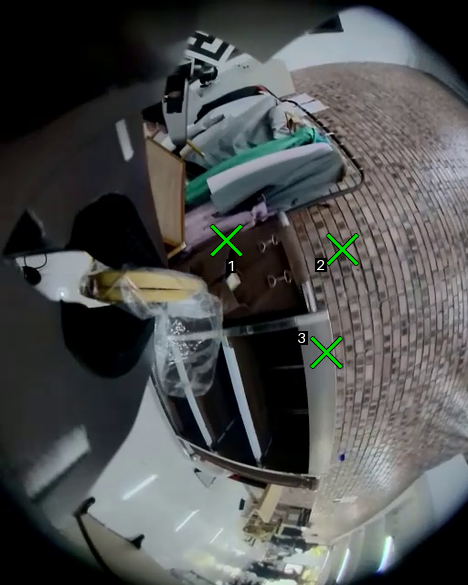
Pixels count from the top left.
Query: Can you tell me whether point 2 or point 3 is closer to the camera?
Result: point 3
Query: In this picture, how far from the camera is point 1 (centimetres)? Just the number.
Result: 46.7
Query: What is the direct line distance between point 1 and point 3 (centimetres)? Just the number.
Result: 45.3
